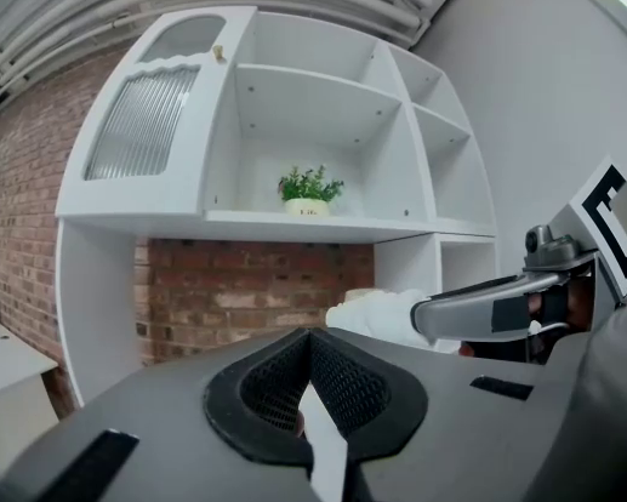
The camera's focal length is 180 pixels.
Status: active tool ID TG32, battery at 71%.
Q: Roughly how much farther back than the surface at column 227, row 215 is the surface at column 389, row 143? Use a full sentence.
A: With the surface at column 227, row 215 set to zero depth, the surface at column 389, row 143 sits at 17.8 centimeters.
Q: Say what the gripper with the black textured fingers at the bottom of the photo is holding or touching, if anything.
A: Nothing that can be clearly seen
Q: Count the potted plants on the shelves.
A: There is one potted plant.
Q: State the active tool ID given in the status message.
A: TG32
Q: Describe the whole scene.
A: A white shelving unit with open compartments and a ribbed-panel cabinet door stands in front of a red brick wall, with a grey wall to the right. A small green plant in a pale pot sits on one of its shelves. Black gripper fingers are in the foreground, and another grey mechanical arm or gripper reaches in from the right near a white object.
